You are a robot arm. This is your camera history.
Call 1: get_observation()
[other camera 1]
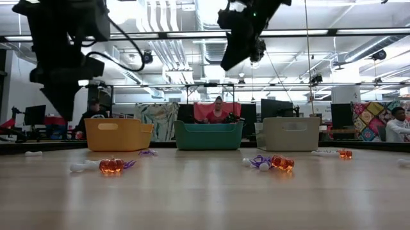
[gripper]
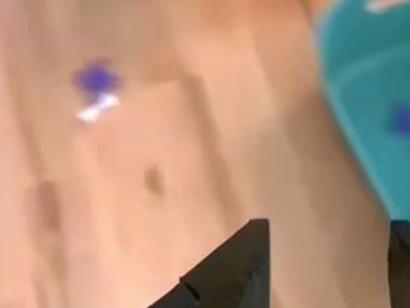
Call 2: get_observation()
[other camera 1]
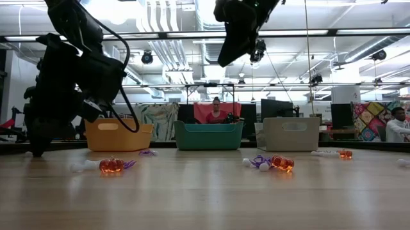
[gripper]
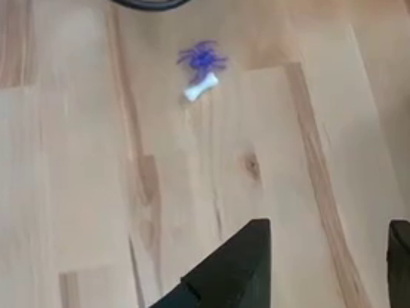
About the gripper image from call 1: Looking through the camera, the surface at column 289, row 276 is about 30cm away.
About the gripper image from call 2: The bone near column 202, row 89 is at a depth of 33cm.
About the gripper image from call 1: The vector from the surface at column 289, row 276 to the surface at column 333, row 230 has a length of 4cm.
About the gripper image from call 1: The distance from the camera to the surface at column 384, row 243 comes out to 30cm.
